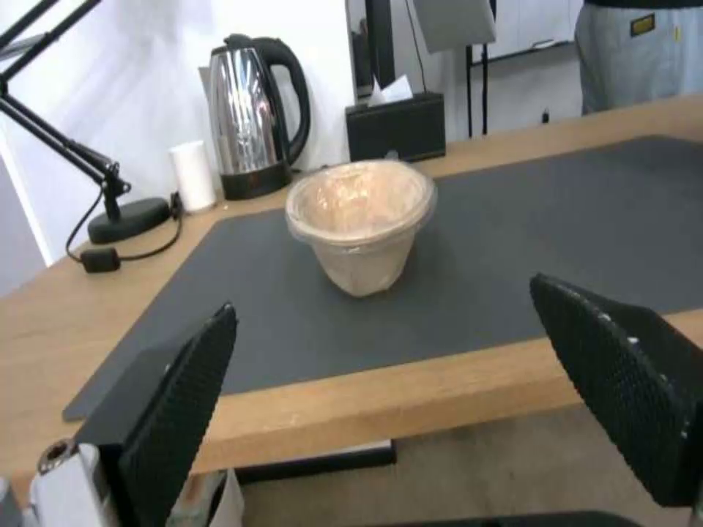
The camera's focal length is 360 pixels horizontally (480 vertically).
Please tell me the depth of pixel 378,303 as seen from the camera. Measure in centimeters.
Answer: Its depth is about 32.7cm.
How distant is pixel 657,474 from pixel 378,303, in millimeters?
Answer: Somewhere around 257mm.
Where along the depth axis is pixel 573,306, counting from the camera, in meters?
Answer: Around 0.099m.
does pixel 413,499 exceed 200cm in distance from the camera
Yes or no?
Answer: No
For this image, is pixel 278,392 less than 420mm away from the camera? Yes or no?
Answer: Yes
